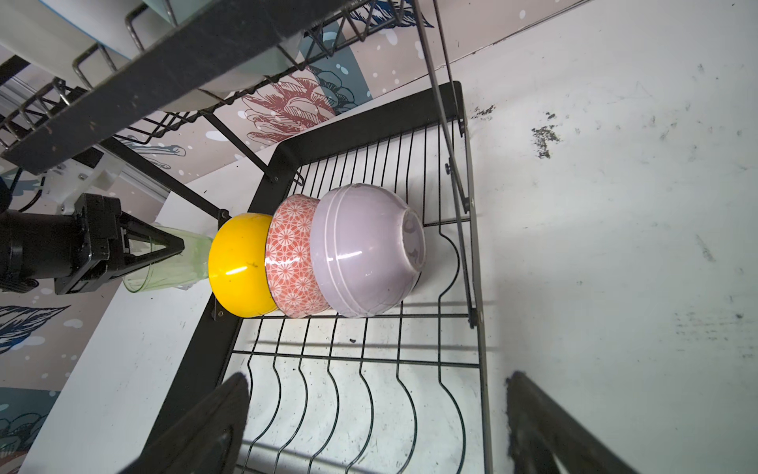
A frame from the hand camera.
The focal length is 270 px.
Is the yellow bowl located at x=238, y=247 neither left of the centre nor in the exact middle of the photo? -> no
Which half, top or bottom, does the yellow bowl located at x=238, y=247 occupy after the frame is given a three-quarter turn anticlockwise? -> top
